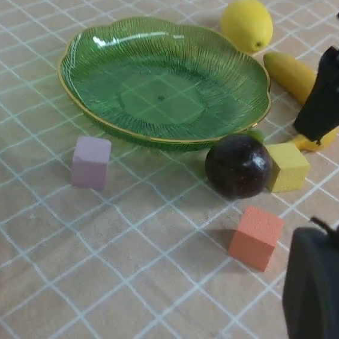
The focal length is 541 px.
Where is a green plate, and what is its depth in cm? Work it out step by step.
Position in the image: (161, 81)
Endpoints: (58, 64), (271, 105)
Size in the image = sqrt((271 - 58)**2 + (105 - 64)**2) = 217 px
Real size ~ 23.9 cm
Distance from the camera = focal length * real size / size in the image = 541 * 23.9 / 217 = 59.6 cm
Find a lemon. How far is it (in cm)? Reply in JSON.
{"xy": [246, 24], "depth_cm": 70.1}
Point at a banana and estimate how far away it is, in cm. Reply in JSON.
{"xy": [290, 74], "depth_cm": 65.4}
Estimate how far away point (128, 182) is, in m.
0.532
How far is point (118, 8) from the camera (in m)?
0.800
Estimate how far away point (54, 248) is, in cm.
47.1
